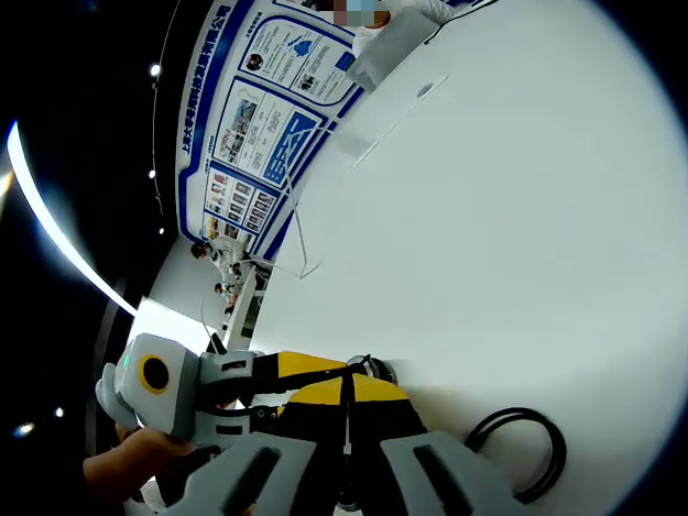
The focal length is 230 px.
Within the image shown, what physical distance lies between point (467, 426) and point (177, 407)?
0.529ft

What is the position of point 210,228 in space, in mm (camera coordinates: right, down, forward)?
(-2316, -537, 3567)

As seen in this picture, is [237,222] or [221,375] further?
[237,222]

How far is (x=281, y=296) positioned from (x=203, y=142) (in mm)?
2733

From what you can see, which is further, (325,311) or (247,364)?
(325,311)

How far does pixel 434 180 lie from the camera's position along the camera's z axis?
0.183 m

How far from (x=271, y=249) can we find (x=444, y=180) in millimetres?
3920

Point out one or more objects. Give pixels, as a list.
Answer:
- loose ring (521,410)

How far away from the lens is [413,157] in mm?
236

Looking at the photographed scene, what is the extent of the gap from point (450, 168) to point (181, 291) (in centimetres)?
448.2

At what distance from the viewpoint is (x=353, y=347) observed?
0.183 meters

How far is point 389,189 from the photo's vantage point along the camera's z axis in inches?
10.05

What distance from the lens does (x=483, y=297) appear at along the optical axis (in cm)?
10.2

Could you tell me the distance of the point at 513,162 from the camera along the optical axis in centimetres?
11.0

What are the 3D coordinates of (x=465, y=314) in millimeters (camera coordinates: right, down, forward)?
(64, 29, 108)

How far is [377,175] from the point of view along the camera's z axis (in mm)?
307

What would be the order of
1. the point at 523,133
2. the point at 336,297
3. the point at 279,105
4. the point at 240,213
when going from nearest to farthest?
the point at 523,133
the point at 336,297
the point at 279,105
the point at 240,213

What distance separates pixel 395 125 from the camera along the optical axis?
13.35 inches
